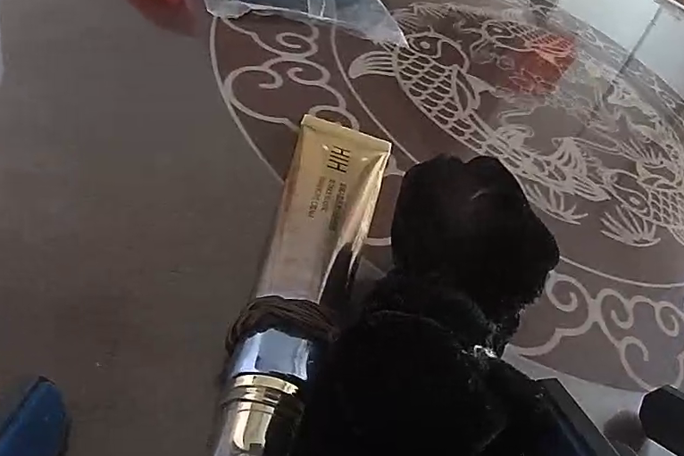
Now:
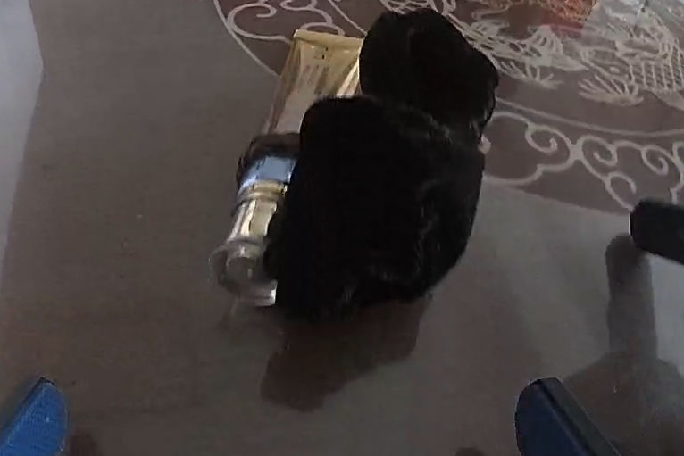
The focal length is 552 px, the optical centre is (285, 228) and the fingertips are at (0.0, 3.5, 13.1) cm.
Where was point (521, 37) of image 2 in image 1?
[545, 152]
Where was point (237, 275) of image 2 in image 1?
out of view
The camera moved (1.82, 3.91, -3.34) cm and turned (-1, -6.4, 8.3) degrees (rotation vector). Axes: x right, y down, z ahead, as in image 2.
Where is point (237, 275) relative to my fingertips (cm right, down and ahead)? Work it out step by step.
Match in image 1: out of view, so can't triangulate
Estimated depth ≈ 13.5 cm
Right of the camera = (x - centre x) × depth / focal length = (237 - 285) × 13.5 / 552 = -1.2 cm
Down from the camera = (y - centre y) × depth / focal length = (275 - 228) × 13.5 / 552 = 1.1 cm
Offset = (right, down, depth) - fingertips = (-1.2, 1.1, 13.5) - (0.0, 3.5, 13.1) = (-1.2, -2.4, 0.4) cm
Between the fingers? no
